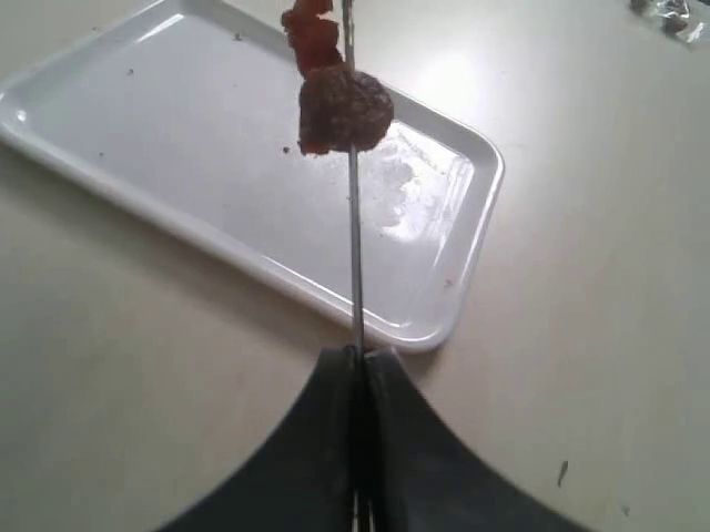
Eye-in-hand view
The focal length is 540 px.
Along the viewing direction, how far away is the spot at x=689, y=456 (cm)? Reply in plain English.

The estimated depth of the spot at x=689, y=456 from the camera is 27.5 cm.

Along the viewing direction, how far away is the spot at x=524, y=233 (cm)? Reply in plain English.

The estimated depth of the spot at x=524, y=233 from the camera is 34.4 cm.

Along the viewing direction, how far away is the spot at x=305, y=298 (cm)? Reply in plain English.

The estimated depth of the spot at x=305, y=298 from the camera is 25.4 cm.

